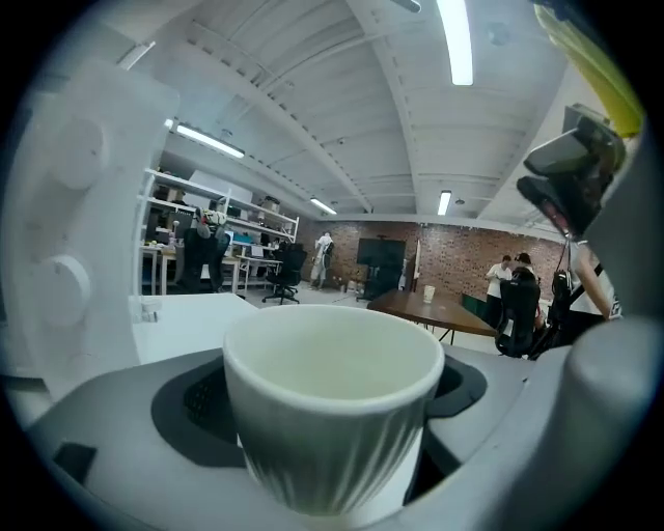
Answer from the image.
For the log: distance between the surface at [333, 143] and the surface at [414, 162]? 140.0 centimeters
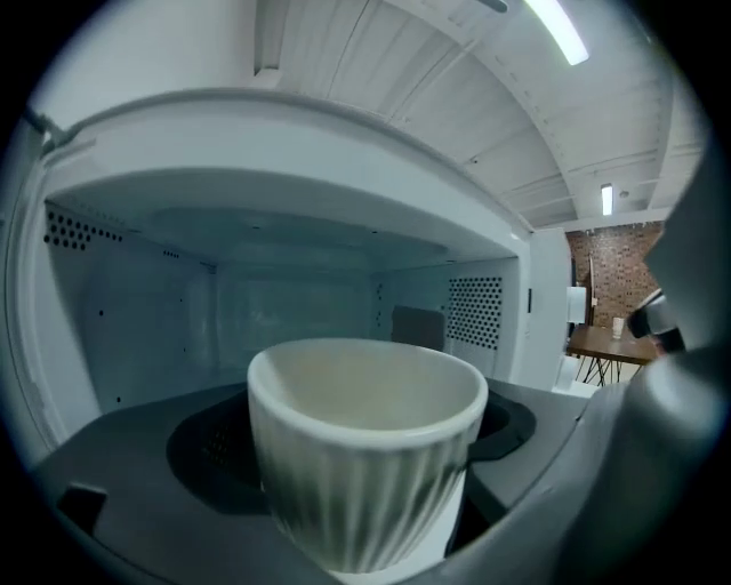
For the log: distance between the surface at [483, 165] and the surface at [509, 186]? 85.6 centimeters
